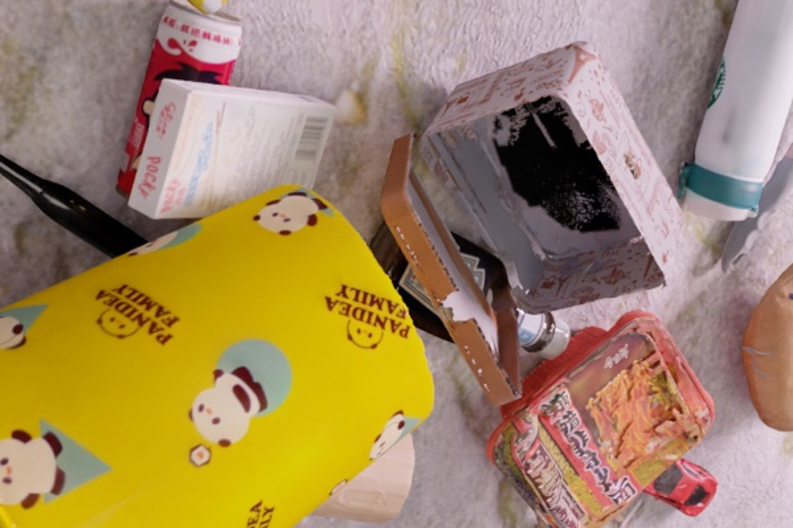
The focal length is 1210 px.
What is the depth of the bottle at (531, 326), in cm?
97.0
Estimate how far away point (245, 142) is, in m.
0.793
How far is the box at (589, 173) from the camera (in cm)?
98.0
